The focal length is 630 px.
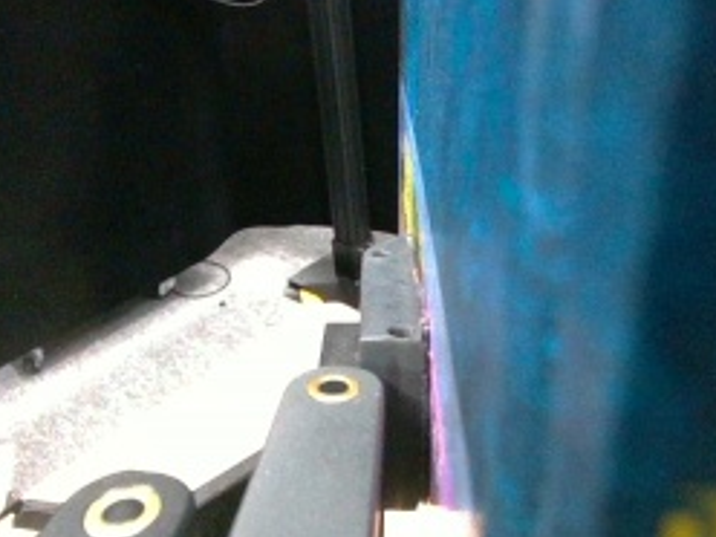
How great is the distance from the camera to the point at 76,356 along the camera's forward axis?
1.720 metres

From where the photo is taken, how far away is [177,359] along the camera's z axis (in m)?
1.657

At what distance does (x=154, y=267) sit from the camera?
1674 mm

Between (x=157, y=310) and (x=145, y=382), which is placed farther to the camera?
(x=157, y=310)

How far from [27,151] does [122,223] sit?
0.966 feet

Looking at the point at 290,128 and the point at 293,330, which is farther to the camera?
the point at 290,128

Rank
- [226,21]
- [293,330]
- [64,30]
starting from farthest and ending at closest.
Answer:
[226,21] > [64,30] > [293,330]

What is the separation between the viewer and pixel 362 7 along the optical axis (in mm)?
1477

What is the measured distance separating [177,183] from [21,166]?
38.9cm

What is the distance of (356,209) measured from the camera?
1743 millimetres

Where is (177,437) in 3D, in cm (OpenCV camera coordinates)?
(-16.5, 15.5, 59.0)

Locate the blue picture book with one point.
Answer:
(705, 232)

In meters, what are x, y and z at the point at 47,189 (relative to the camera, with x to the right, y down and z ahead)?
(-0.671, -0.173, 1.382)

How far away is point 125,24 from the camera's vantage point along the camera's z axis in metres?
1.362

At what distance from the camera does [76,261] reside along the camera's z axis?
1501mm

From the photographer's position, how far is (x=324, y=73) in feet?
5.042

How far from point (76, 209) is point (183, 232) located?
309 millimetres

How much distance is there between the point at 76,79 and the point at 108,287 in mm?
517
